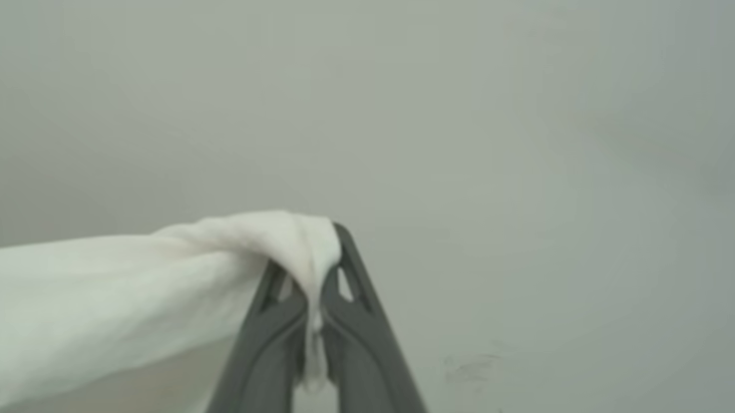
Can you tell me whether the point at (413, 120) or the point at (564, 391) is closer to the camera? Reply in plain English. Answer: The point at (413, 120).
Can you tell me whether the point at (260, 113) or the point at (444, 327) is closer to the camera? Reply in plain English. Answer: The point at (260, 113).
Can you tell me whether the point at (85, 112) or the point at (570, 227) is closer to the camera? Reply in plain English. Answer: The point at (85, 112).
